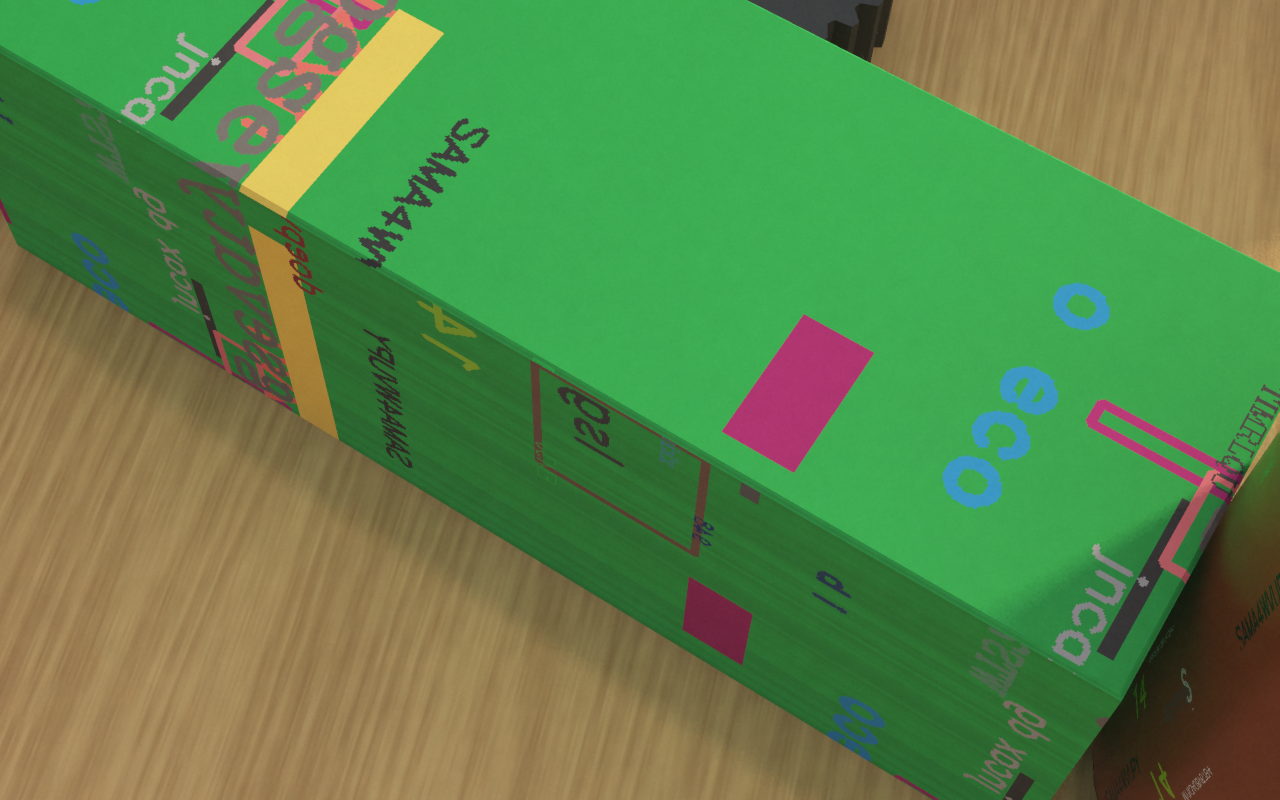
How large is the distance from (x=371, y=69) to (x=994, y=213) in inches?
3.78

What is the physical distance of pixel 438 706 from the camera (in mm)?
327

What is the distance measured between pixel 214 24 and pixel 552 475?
87 millimetres

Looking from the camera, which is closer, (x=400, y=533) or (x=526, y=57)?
(x=526, y=57)

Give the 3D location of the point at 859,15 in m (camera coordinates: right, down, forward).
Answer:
(0.042, -0.074, 0.377)

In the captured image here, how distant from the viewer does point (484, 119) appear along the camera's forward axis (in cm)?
29.4

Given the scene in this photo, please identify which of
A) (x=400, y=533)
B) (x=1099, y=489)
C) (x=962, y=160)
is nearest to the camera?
(x=1099, y=489)

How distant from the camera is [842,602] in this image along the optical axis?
28.0cm

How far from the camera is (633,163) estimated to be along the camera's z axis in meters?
0.291

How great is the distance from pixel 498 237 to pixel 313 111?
3.6 cm

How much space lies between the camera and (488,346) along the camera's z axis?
0.919 feet

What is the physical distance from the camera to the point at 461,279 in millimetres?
281

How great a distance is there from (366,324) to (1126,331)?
0.113 metres

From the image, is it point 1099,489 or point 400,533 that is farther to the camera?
point 400,533

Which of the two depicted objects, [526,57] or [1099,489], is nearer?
[1099,489]

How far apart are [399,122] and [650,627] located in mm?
97

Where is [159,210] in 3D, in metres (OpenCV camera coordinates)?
(-0.076, -0.030, 0.312)

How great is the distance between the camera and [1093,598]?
0.853 feet

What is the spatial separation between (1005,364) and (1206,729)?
5.7 cm

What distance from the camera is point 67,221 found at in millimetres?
340

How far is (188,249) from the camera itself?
0.318 metres

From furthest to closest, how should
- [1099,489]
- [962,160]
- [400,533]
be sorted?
[400,533] > [962,160] > [1099,489]

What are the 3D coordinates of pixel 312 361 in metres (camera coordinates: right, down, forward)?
(-0.054, -0.006, 0.325)
